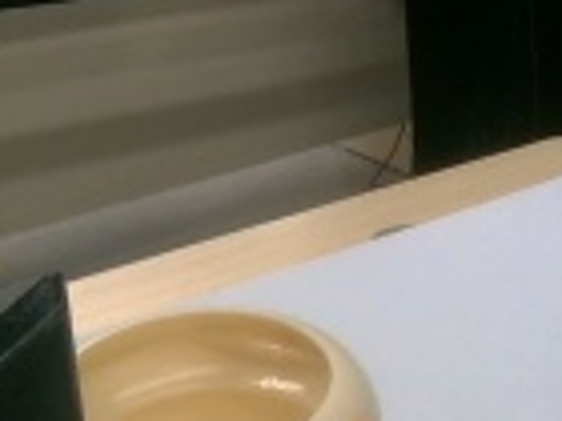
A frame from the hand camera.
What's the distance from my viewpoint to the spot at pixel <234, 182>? approx. 2.04 m
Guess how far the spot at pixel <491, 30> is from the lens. approx. 1.52 m
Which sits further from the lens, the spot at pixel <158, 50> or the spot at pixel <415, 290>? the spot at pixel <158, 50>
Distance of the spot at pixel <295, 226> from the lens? approx. 0.62 m
